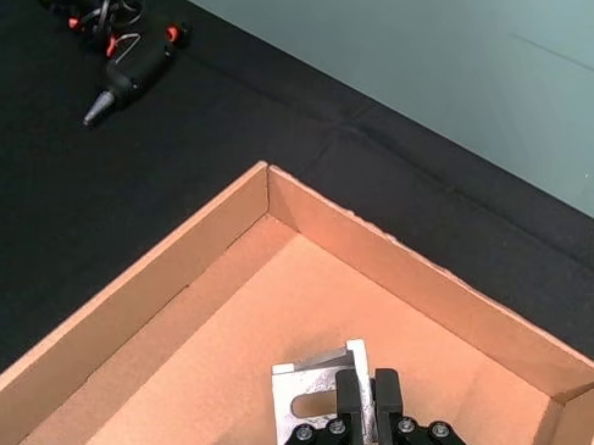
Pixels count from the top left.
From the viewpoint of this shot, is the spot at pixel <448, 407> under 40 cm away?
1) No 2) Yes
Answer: 2
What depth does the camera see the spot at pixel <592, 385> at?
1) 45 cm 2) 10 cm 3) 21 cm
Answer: 3
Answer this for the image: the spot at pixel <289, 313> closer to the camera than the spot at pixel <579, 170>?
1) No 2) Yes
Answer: 2
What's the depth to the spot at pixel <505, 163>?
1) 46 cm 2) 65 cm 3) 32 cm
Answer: 2
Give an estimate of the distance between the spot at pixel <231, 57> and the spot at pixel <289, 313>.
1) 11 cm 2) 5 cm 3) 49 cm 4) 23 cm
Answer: 4
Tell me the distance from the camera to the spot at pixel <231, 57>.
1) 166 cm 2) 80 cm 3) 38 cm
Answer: 3
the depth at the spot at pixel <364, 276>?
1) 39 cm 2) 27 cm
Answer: 2
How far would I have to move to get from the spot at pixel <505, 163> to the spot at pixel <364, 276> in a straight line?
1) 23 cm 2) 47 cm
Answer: 2
